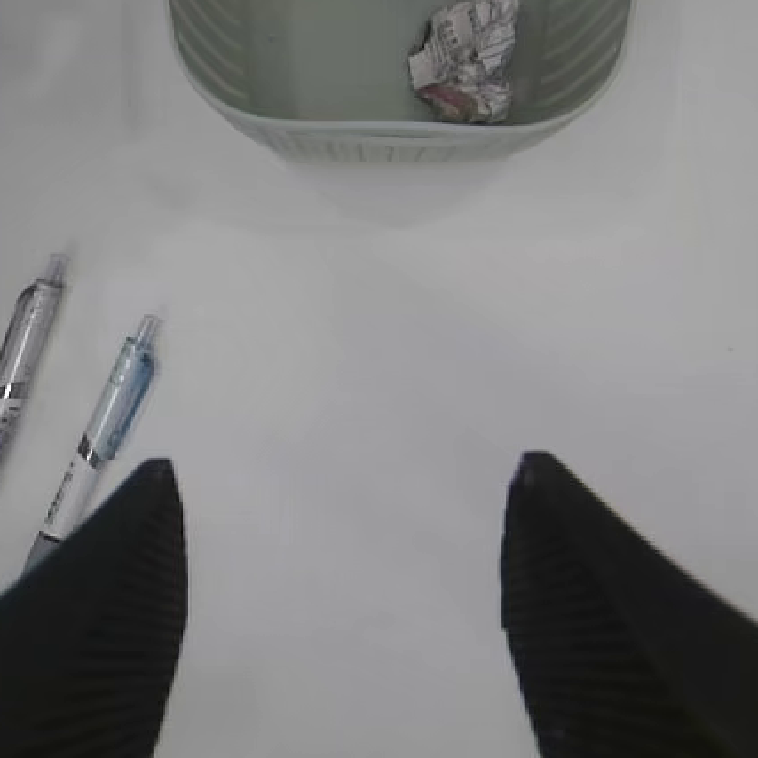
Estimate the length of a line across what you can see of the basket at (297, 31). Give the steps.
True size ≈ 14.8 cm
Edges: (174, 33), (625, 33)
Size in the image = 625 − 174 = 451 px
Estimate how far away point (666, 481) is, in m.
0.356
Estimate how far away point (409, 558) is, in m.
0.356
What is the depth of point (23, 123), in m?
0.377
